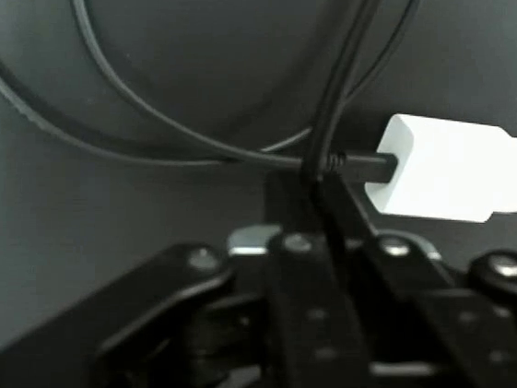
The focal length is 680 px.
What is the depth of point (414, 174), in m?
0.269
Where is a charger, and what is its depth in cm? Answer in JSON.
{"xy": [467, 175], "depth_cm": 27.6}
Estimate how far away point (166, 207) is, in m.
0.281
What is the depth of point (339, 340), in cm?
9.3
